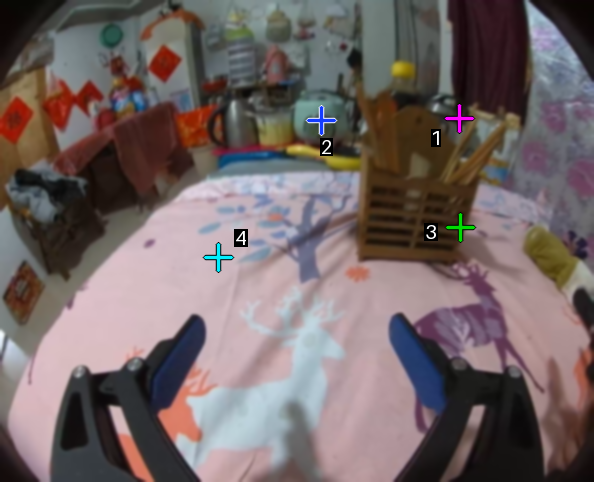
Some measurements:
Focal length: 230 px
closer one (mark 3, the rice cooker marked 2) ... mark 3
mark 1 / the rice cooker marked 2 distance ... 0.56 meters
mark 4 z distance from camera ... 0.30 meters
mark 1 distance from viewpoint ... 0.61 meters
